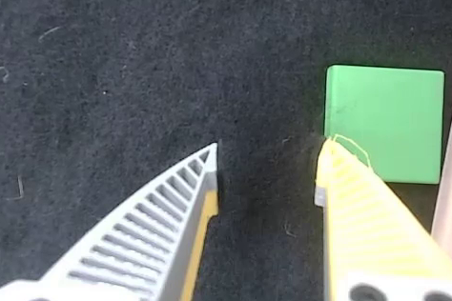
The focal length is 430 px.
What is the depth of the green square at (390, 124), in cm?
12.8
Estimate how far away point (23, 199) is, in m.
0.135
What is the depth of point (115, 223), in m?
0.097
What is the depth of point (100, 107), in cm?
13.7
